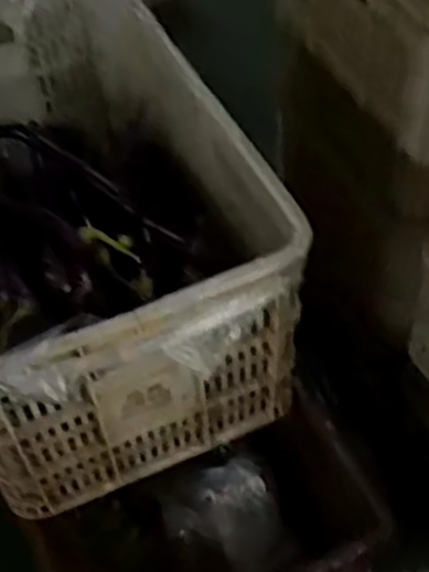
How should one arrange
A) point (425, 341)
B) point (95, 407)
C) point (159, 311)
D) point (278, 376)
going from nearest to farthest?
point (159, 311)
point (95, 407)
point (278, 376)
point (425, 341)

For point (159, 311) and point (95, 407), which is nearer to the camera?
point (159, 311)

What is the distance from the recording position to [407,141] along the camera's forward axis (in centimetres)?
103.1

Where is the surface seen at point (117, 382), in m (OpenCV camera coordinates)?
(-0.107, 0.107, 0.899)

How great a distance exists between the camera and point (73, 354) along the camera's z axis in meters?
0.81

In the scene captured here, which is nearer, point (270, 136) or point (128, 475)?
point (128, 475)

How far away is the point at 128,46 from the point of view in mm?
1159

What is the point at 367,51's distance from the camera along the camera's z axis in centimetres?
107.4

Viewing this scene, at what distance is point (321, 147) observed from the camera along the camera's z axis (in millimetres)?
1314

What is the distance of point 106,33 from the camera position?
1.24 m

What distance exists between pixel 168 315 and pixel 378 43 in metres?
0.46

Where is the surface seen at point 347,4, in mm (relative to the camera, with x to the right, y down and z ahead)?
(165, -343, 1083)

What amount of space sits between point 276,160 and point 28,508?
655mm

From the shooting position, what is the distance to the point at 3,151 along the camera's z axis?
4.320 ft

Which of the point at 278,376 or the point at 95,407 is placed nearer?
the point at 95,407

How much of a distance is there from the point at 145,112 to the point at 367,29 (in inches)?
11.79

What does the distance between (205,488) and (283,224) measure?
1.595 feet

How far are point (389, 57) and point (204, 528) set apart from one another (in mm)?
689

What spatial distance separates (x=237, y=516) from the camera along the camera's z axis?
1180 millimetres

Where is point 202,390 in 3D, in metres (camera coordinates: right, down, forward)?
(-0.015, 0.128, 0.994)

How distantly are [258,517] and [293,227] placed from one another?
1.609 feet

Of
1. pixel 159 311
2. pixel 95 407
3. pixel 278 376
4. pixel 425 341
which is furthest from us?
pixel 425 341

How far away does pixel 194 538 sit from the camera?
1204 millimetres
